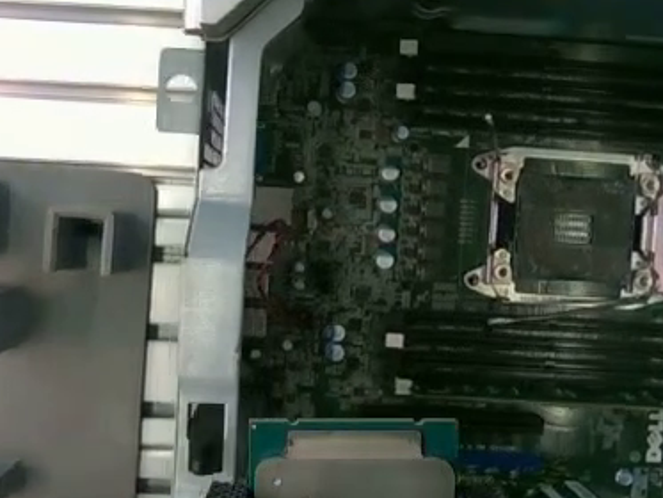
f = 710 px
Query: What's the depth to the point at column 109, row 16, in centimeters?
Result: The point at column 109, row 16 sits 34.8 centimeters from the camera.
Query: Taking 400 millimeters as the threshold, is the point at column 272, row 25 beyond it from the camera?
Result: no
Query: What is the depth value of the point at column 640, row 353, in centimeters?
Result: The estimated depth of the point at column 640, row 353 from the camera is 34.8 centimeters.
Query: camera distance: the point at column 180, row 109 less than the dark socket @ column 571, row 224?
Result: yes
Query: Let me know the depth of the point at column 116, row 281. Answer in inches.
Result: The range from the camera to the point at column 116, row 281 is 13.7 inches.
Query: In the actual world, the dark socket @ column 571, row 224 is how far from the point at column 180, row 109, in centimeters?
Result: The Euclidean distance from the dark socket @ column 571, row 224 to the point at column 180, row 109 measures 21.8 centimeters.
